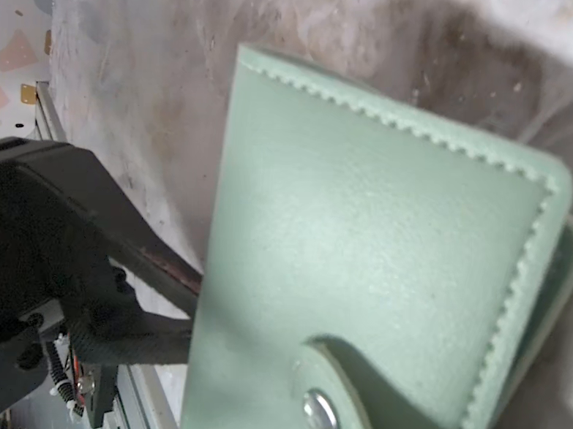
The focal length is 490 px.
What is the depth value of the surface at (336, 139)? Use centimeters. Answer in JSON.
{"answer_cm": 8.3}
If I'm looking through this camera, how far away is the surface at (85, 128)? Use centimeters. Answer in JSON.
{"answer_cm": 41.6}
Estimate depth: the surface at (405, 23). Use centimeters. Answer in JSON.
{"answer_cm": 10.6}
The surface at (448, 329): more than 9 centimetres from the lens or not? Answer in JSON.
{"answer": false}
